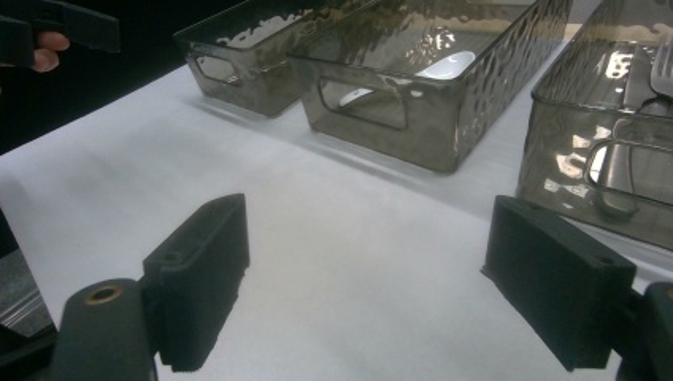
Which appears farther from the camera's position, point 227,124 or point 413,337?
point 227,124

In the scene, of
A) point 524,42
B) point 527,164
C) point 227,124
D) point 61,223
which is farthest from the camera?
point 227,124

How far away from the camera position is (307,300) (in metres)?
0.204

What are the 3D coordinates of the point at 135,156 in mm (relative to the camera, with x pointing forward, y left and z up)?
(367, 214, 36)

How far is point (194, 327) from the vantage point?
0.217 ft

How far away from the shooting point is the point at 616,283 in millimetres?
64

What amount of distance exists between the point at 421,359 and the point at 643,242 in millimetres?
138

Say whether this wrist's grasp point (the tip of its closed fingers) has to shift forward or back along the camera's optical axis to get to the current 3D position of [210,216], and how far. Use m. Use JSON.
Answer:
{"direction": "back", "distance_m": 0.031}

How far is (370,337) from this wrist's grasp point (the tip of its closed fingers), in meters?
0.100

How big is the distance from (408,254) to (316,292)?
0.200ft

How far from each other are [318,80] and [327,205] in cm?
10.2

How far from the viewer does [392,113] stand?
26.3 centimetres

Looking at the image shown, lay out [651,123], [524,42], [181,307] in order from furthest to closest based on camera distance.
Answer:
[524,42], [651,123], [181,307]

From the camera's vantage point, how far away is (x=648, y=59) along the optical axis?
314mm

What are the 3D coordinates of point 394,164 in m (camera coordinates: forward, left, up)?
(0.277, -0.047, 0.021)

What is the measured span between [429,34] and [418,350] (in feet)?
1.294

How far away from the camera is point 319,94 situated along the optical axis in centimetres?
28.9

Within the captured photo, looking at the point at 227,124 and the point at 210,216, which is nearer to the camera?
the point at 210,216

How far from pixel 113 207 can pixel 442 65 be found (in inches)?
13.23

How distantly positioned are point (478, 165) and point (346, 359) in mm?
167

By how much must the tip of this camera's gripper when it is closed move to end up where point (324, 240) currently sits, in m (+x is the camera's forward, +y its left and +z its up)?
(0.122, 0.017, -0.027)

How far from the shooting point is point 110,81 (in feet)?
1.944

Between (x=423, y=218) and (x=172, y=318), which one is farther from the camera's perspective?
(x=423, y=218)

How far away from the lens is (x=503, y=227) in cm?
9.1

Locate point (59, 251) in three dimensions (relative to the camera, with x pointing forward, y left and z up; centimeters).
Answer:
(27.9, 22.5, -5.0)

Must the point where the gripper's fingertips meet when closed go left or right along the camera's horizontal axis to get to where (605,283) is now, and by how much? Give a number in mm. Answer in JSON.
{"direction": "right", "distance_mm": 41}

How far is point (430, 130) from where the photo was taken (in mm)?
235
